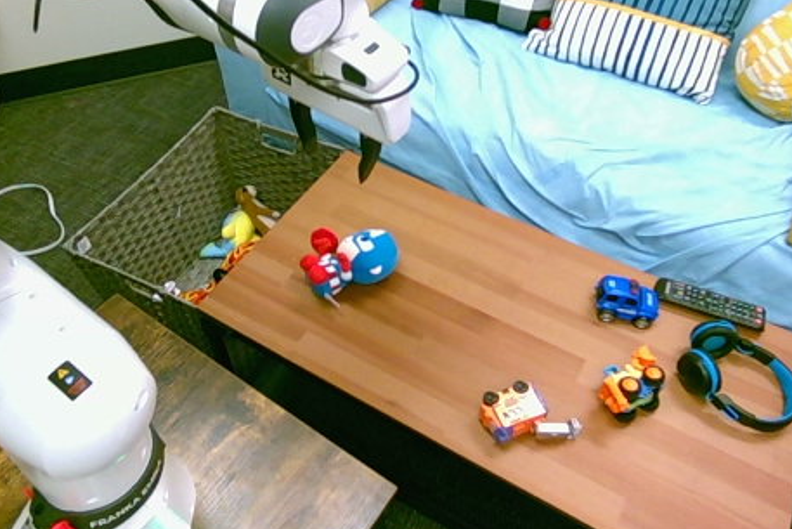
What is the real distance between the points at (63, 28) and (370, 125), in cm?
40.8
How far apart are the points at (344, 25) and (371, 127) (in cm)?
14.9
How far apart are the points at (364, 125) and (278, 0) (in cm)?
21.7
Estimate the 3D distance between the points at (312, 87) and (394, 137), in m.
0.116
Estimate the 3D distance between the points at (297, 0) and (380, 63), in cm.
14.6
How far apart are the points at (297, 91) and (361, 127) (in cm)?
9.5
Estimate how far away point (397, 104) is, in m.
0.747
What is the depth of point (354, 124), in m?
0.794
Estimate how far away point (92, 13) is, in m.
0.410
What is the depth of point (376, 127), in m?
0.773
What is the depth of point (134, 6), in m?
0.432
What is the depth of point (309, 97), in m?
0.814
